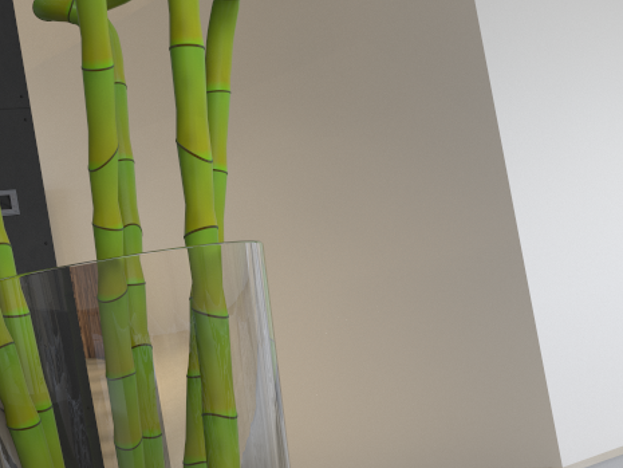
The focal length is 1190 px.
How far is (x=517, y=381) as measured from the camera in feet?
18.2

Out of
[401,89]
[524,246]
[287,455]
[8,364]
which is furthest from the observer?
[401,89]

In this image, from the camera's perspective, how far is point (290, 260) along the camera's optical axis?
6567 mm

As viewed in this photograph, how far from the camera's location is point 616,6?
6.34 metres

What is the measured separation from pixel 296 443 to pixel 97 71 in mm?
6159

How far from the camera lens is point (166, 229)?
7351 millimetres

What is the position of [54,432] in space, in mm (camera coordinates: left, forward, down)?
(143, 648, 110)

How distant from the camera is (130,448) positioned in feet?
2.12

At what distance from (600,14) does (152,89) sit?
2.70 m

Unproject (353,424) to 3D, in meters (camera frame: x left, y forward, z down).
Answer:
(-0.22, 6.33, 1.01)

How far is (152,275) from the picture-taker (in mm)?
655

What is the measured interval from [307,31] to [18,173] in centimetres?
326

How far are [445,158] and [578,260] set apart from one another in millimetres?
786

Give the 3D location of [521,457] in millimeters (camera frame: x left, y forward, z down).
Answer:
(-963, 5558, 1031)

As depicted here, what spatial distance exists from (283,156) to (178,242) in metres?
1.10

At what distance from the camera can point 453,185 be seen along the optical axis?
5711 mm

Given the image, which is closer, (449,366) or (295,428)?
(449,366)

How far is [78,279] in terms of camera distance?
0.65 meters

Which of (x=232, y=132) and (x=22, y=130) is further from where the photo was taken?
(x=232, y=132)

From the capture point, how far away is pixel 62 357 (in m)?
0.65

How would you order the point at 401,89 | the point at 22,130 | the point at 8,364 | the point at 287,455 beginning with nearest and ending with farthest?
1. the point at 8,364
2. the point at 287,455
3. the point at 22,130
4. the point at 401,89

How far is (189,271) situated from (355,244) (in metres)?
5.54
